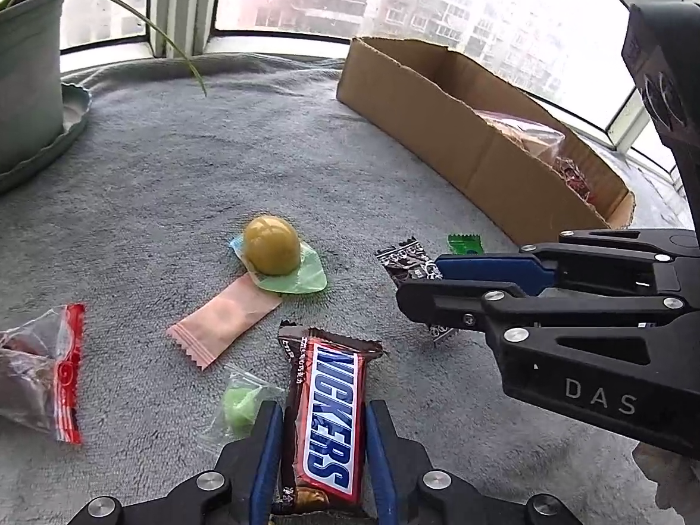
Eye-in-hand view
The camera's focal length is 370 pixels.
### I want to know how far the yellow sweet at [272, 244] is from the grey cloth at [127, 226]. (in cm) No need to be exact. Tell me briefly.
Between the yellow sweet at [272, 244] and the grey cloth at [127, 226], the distance is 8 centimeters.

